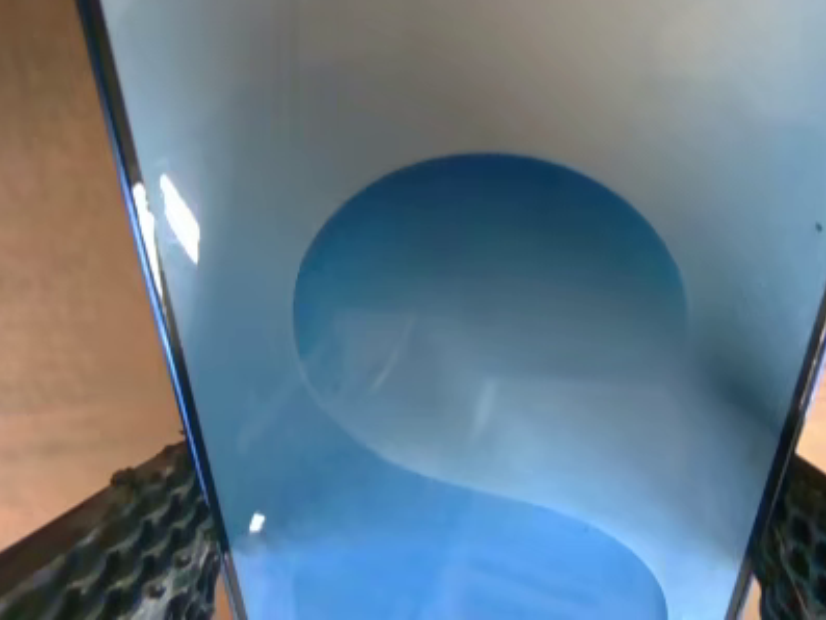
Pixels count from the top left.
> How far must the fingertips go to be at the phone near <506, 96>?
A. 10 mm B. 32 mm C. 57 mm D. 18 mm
C.
